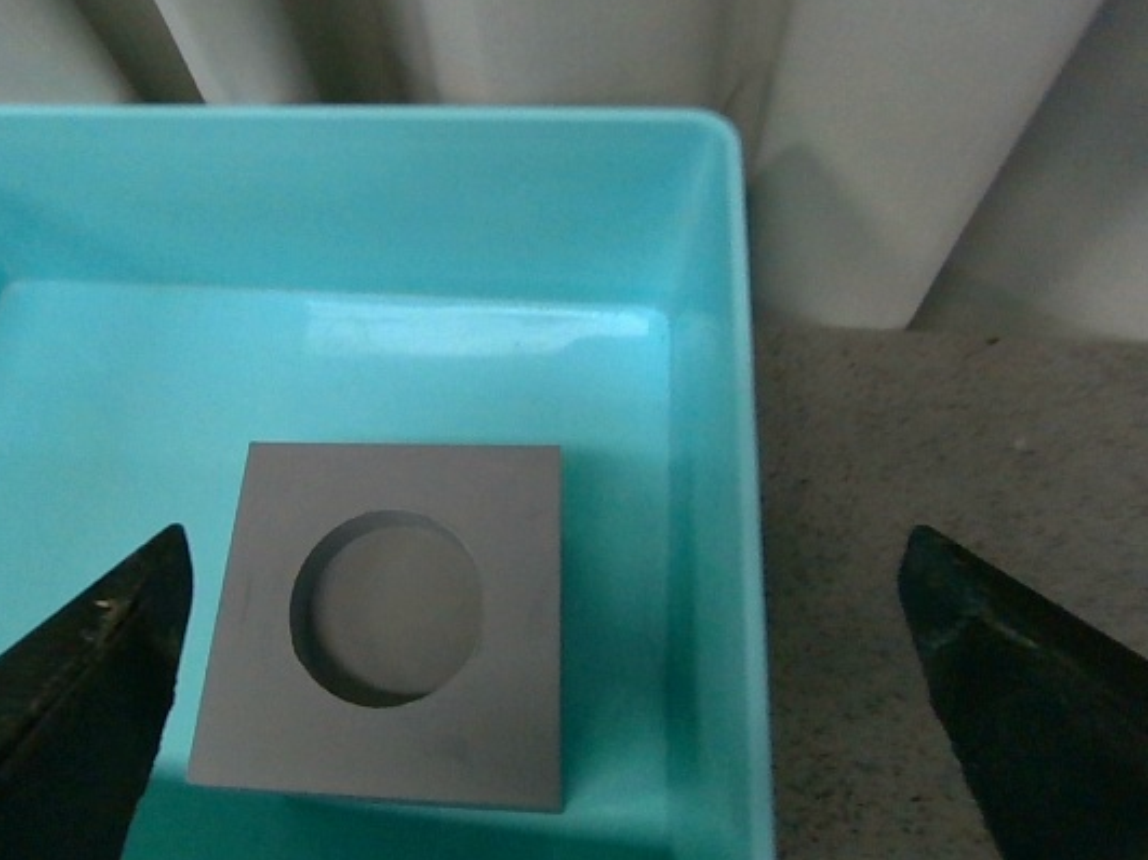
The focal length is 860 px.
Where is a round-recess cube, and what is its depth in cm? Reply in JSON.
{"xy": [379, 640], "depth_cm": 22.7}
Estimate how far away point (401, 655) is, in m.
0.224
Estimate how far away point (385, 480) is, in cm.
23.8
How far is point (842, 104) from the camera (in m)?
0.256
